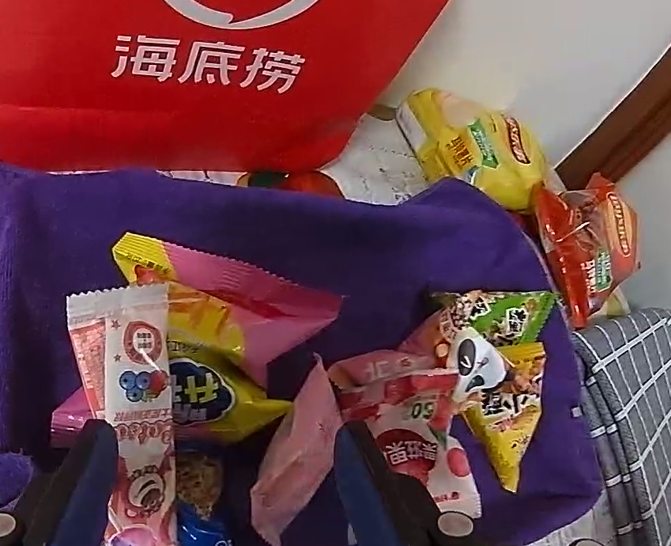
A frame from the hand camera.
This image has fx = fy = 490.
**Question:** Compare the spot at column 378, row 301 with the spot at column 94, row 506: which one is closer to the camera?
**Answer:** the spot at column 94, row 506

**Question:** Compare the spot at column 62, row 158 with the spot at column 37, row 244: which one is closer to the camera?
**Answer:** the spot at column 37, row 244

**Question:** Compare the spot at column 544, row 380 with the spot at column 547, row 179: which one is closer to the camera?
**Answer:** the spot at column 544, row 380

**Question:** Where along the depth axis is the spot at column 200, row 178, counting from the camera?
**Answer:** 0.288 meters

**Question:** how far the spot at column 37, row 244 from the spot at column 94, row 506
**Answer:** 0.149 meters

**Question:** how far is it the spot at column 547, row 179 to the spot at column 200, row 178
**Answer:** 0.335 meters

